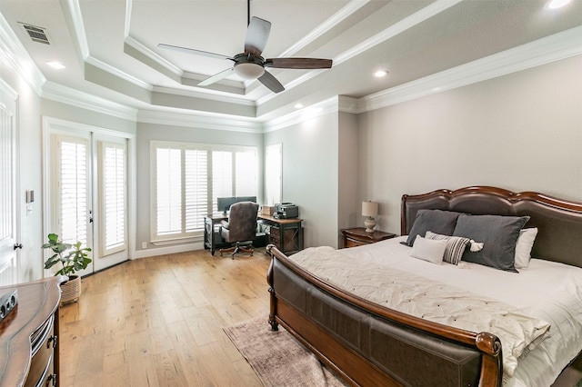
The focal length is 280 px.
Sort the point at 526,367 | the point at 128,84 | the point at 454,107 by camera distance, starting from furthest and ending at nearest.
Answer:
1. the point at 128,84
2. the point at 454,107
3. the point at 526,367

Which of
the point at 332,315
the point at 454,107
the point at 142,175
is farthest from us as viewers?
the point at 142,175

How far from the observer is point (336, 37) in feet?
10.1

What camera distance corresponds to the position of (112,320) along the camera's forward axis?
3.03 meters

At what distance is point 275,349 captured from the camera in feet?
8.16

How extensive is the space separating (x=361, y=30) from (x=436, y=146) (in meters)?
1.69

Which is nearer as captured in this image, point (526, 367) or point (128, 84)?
point (526, 367)

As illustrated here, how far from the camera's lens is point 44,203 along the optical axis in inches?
141

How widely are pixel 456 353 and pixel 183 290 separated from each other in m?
3.41

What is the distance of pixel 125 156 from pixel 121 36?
8.12 feet

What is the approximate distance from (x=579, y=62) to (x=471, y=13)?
1.18m

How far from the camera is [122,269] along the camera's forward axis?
184 inches

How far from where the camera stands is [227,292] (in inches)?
148

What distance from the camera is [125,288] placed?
12.7 ft

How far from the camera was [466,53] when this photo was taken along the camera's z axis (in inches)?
111

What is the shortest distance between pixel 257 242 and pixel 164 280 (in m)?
2.26

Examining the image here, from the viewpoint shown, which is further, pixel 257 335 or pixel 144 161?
pixel 144 161

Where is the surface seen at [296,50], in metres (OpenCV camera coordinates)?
(0.07, -1.81, 3.59)

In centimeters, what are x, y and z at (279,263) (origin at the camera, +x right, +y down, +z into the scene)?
(-11, 66, 265)

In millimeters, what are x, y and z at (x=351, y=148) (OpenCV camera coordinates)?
(968, -721, 4547)

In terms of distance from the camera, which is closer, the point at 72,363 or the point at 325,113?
the point at 72,363

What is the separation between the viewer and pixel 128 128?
5004mm

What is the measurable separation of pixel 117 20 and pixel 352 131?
3.29 m
